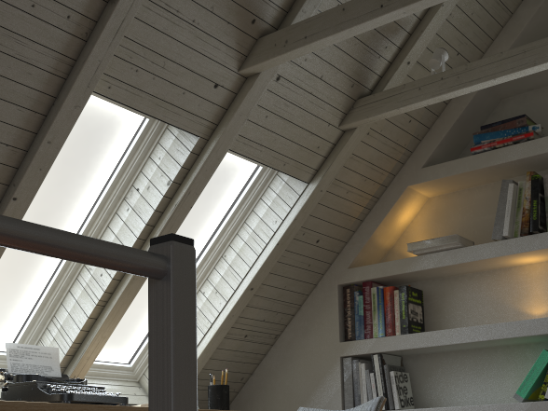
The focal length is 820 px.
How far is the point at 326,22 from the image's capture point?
262 cm

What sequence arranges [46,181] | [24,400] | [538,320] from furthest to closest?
[538,320], [46,181], [24,400]

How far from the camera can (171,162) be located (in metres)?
2.93

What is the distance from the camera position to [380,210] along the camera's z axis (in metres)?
3.69

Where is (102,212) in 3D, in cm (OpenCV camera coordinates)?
(-63, 3, 305)

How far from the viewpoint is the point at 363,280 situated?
12.1 ft

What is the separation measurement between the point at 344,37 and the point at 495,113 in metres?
1.32

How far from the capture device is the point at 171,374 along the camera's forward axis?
0.72 metres

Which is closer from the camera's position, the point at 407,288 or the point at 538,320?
the point at 538,320

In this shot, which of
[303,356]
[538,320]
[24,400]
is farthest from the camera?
[303,356]

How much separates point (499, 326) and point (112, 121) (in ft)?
5.48

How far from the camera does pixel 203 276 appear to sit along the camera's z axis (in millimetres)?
3581

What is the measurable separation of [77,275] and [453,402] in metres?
1.67

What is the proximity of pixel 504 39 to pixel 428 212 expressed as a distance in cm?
79

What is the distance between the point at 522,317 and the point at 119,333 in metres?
1.73

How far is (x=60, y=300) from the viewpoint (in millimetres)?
3153

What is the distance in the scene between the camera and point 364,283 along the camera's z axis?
3682mm

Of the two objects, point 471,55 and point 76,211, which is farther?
point 471,55

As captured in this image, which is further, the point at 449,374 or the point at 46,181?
the point at 449,374

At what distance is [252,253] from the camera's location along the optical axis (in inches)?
136

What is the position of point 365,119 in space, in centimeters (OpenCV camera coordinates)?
(35, -32, 320)

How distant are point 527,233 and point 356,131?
0.79 meters

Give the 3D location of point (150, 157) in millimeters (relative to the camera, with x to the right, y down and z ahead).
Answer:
(-442, -165, 3012)
